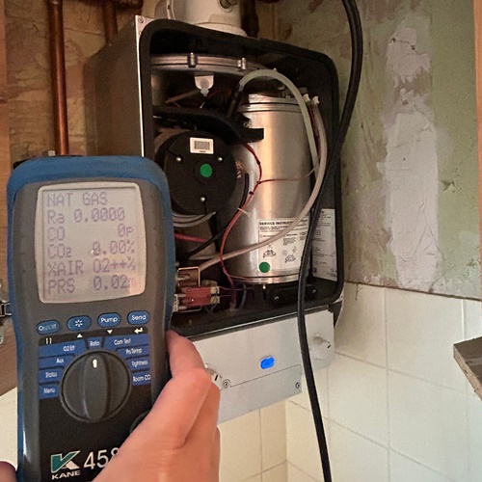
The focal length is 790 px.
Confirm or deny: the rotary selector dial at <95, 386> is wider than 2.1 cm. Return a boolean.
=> true
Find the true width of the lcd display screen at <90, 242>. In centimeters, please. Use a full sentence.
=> Side to side, the width of the lcd display screen at <90, 242> is about 6.2 cm.
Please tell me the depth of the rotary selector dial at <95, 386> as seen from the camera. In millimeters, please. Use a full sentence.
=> Along the camera's viewing axis, the rotary selector dial at <95, 386> is 430 mm out.
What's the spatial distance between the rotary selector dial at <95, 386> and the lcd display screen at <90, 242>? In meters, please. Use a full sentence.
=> Going straight from the rotary selector dial at <95, 386> to the lcd display screen at <90, 242> covers 0.079 m.
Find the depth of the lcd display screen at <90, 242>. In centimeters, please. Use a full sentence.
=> The z-distance from the camera to the lcd display screen at <90, 242> is 44.0 cm.
